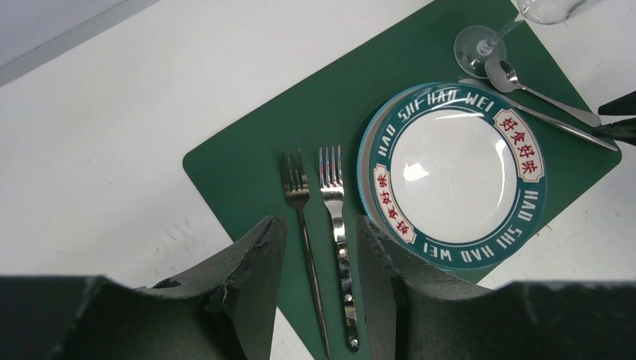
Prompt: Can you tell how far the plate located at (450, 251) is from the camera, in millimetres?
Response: ~337 millimetres.

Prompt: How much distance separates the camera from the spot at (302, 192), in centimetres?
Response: ~34 centimetres.

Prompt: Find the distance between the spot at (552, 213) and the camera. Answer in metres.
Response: ~0.38 metres.

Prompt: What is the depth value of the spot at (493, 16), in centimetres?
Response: ~39 centimetres.

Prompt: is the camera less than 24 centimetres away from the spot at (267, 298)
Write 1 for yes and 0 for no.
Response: 1

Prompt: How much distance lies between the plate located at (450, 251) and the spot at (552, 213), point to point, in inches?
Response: ~6 inches.

